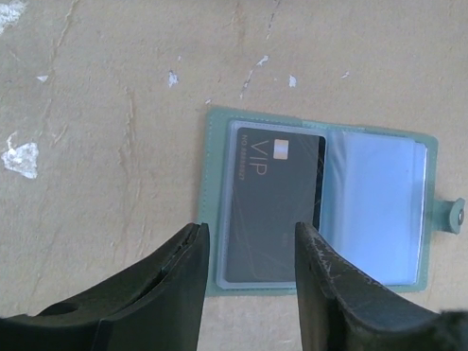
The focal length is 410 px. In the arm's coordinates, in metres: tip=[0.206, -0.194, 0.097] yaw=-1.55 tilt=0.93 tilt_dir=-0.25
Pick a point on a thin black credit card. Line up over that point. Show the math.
Thin black credit card: pixel (278, 174)
Going straight down, the gripper lands at: (205, 216)
Gap right in the picture: about 0.038 m
Gap up in the picture: about 0.023 m
Picture right, in the arm's axes = (cos(yaw), sin(yaw)) = (cos(-1.55), sin(-1.55)) = (0.021, -1.000)
Picture up, in the arm's axes = (-sin(yaw), cos(yaw)) = (1.000, 0.021)
Move = gap right * picture right + gap up * picture up = 0.038 * (0.021, -1.000) + 0.023 * (1.000, 0.021) = (0.024, -0.038) m
Target = tip + move = (0.206, -0.194) + (0.024, -0.038) = (0.230, -0.232) m
Distance to move = sqrt(0.024^2 + (-0.038)^2) = 0.045 m
Lined up to begin with (within 0.02 m)? 0.045 >= 0.02, so no
